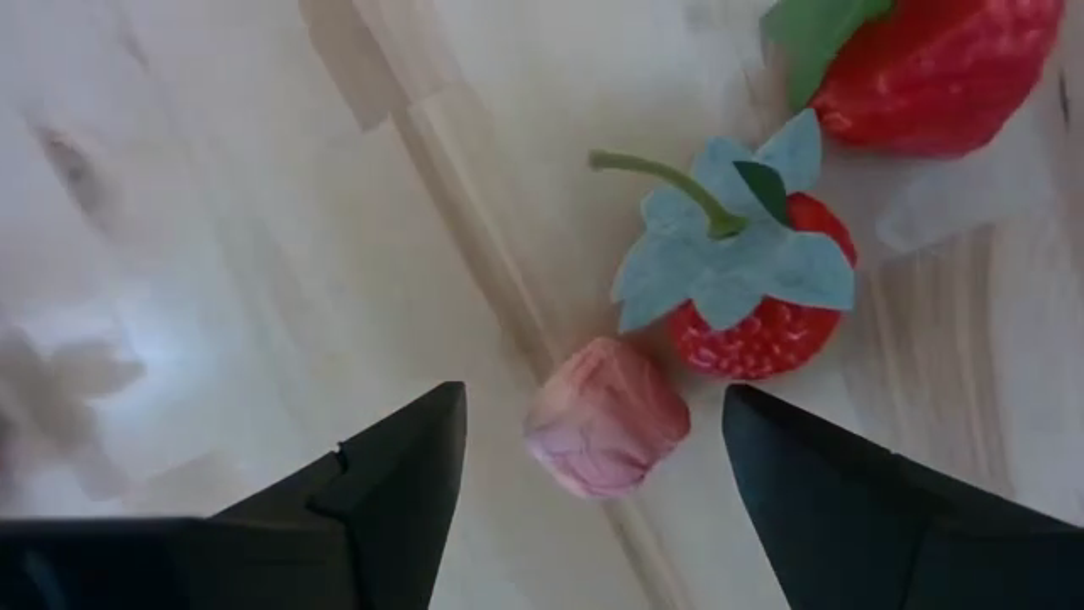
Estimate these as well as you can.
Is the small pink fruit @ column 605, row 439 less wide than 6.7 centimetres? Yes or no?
Yes
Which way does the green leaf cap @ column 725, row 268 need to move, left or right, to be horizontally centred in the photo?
Left
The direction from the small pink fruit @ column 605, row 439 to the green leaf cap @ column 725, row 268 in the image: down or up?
Up
